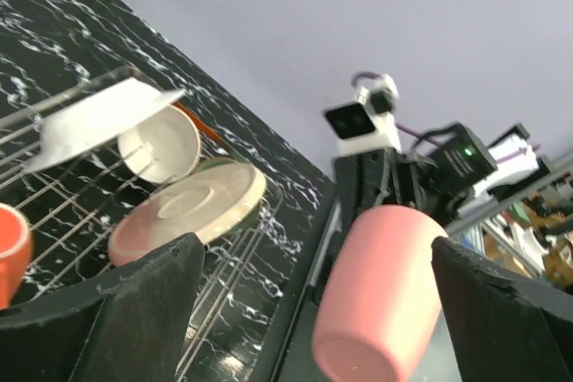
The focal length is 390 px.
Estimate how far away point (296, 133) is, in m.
0.963
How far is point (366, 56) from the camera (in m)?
0.842
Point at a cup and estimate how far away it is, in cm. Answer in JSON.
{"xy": [16, 239], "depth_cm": 34.1}
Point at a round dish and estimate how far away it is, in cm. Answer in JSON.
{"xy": [206, 204], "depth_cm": 46.1}
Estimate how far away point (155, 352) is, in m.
0.105
